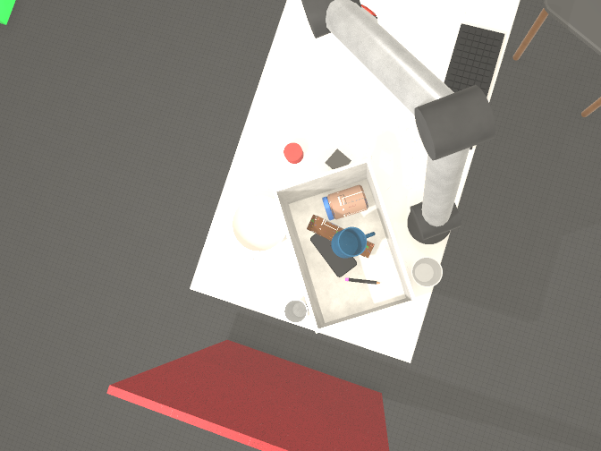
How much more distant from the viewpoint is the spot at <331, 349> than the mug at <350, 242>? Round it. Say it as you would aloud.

three feet

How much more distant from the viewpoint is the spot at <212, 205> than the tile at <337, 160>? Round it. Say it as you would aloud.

three feet

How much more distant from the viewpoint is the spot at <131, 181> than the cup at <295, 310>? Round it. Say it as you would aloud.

three feet

